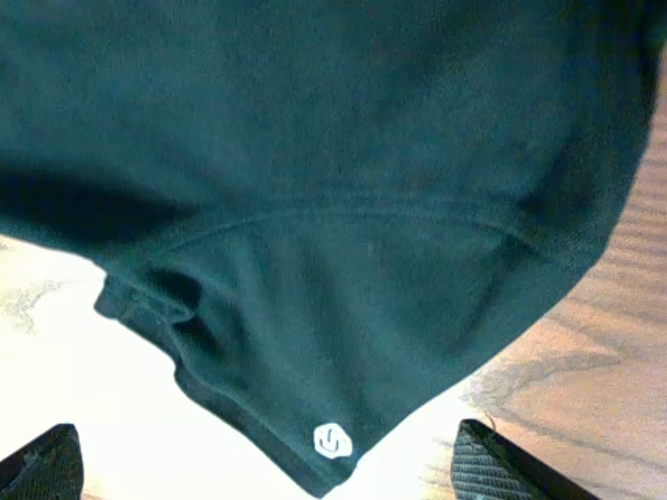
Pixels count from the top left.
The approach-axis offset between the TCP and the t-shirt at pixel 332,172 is 11.4 cm.
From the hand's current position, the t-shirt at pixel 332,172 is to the right.
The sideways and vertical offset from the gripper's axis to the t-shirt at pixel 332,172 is 2.5 cm right and 2.9 cm up.
